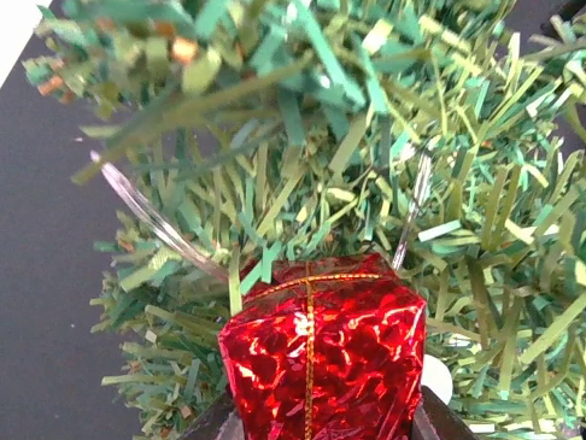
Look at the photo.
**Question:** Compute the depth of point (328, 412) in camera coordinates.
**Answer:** Looks like 8.0 cm.

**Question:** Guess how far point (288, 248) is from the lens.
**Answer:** It's about 10.0 cm away.

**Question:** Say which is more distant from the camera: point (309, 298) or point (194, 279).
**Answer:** Point (194, 279) lies farther out.

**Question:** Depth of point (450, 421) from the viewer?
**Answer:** About 7.0 cm.

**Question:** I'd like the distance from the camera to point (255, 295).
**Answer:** Depth: 8.9 cm.

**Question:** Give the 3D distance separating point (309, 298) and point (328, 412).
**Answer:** Somewhere around 2.0 cm.

